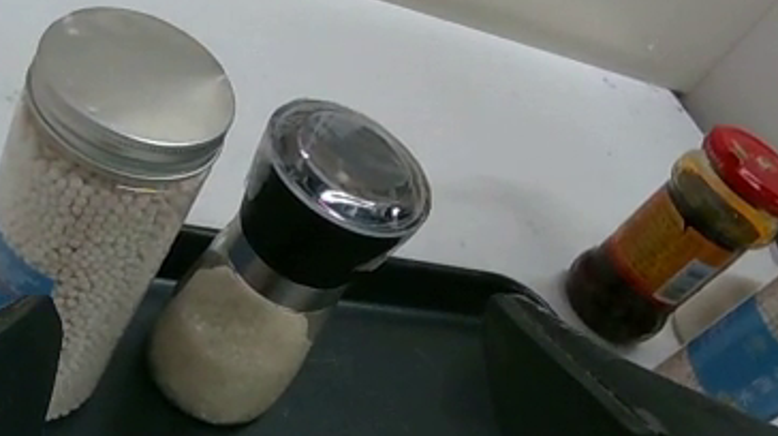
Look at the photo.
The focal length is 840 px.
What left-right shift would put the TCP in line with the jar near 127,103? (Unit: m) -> left by 0.040 m
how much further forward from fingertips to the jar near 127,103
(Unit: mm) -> 83 mm
